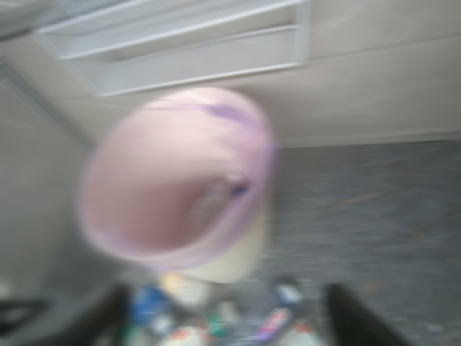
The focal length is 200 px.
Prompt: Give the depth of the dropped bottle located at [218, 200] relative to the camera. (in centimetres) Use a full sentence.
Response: The dropped bottle located at [218, 200] lies at roughly 45 centimetres from the camera.

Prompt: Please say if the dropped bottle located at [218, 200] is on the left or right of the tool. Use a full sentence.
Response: Aligning the TCP with the dropped bottle located at [218, 200] requires a shift to the left.

